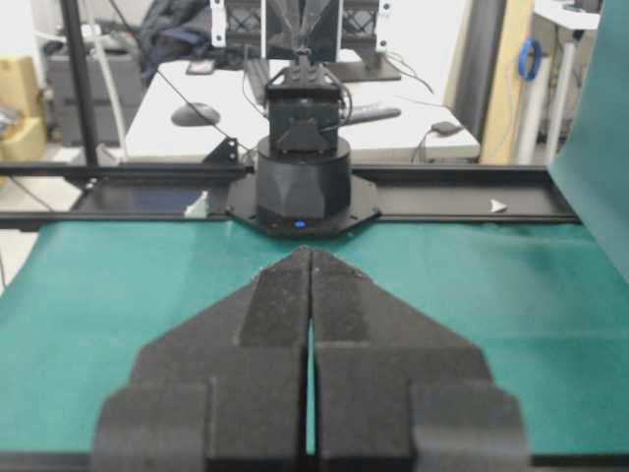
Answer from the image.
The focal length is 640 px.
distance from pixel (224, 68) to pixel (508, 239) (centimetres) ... 101.0
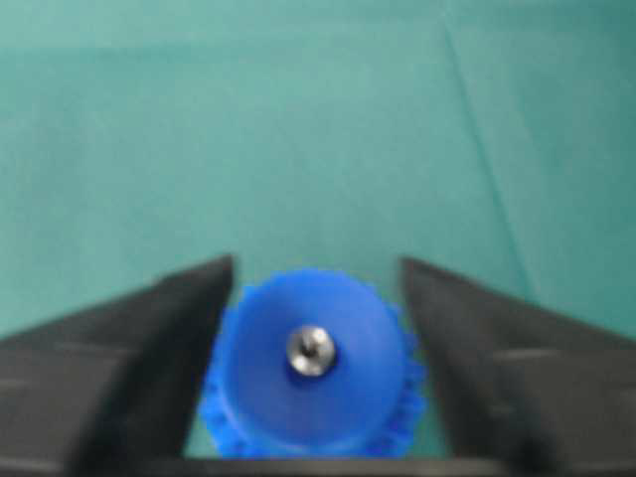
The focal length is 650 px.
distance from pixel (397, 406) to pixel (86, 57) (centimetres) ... 19.7
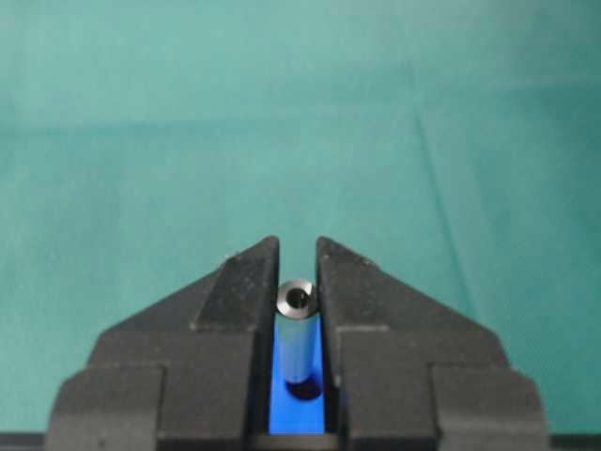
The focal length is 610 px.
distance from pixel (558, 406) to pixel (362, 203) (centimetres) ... 12.3
